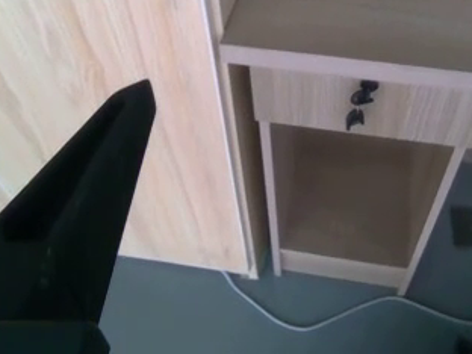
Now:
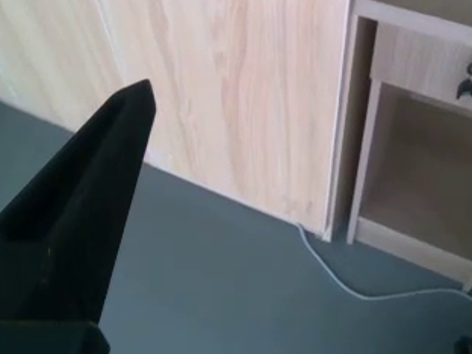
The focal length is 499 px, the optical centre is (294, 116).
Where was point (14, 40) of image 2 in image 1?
out of view
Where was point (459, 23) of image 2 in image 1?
[331, 55]
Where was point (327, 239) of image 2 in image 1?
[254, 277]
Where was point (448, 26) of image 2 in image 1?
[321, 60]
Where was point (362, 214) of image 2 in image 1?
[283, 246]
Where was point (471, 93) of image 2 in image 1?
[360, 121]
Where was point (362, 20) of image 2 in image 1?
[232, 66]
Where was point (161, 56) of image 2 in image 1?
[21, 135]
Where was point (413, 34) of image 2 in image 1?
[288, 71]
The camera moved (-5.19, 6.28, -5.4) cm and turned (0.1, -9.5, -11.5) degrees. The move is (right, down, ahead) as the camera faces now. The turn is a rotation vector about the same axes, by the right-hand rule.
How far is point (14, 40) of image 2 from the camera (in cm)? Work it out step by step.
In image 1: out of view, so can't triangulate
Depth ~ 106.3 cm
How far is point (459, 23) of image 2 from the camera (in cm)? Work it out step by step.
In image 1: (331, 55)
Lens distortion: small
Without the rotation = (331, 55) rotated by (-0.1, 9.5, 11.5) degrees = (427, 71)
Disparity in y = 71 - 23 = 48 px
Pixels from centre = 71 - 116 = -45 px
Depth = (focal length * move down - pixels from centre * move ahead) / disparity = (499 * 6.28 - (-45) * (-5.4)) / 48 = (3133.72 - 243) / 48 = 2890.72 / 48 = 60.2 cm
